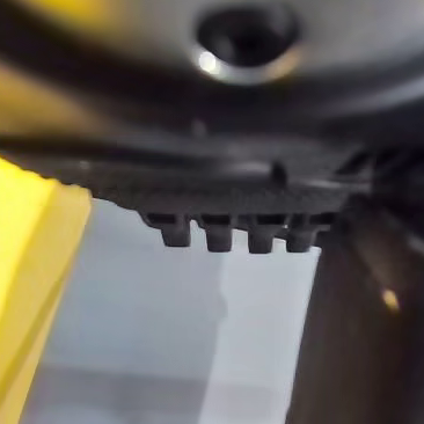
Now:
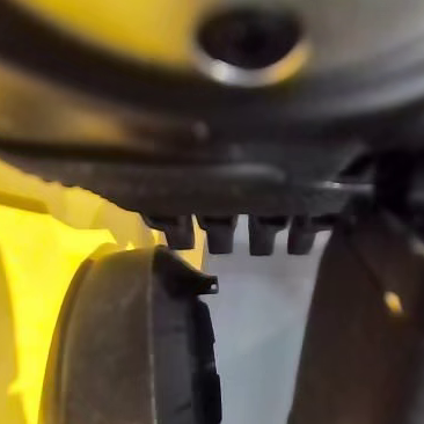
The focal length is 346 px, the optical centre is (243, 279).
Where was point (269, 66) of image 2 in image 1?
moved
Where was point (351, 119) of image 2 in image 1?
on the gripper
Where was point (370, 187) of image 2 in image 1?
on the gripper
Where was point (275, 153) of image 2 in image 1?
on the gripper
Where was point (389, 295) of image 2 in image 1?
on the gripper
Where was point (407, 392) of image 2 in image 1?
on the gripper
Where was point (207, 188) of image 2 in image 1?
on the gripper
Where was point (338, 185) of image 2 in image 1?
on the gripper
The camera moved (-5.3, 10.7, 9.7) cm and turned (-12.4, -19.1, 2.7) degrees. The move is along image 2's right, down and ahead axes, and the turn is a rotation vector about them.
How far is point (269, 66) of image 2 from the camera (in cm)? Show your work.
Match in image 1: it moved, so can't triangulate
Depth by eye ≈ 4.4 cm
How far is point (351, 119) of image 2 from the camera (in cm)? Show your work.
Match in image 1: it moves with the camera, so can't triangulate
Depth by eye ≈ 4.5 cm
